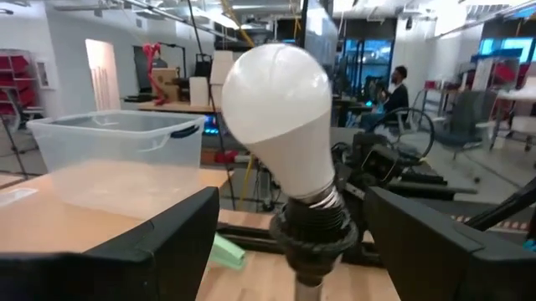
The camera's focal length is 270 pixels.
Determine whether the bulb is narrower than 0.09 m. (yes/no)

yes

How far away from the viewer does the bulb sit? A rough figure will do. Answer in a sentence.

As far as I can tell, the bulb is 0.13 m from the camera.

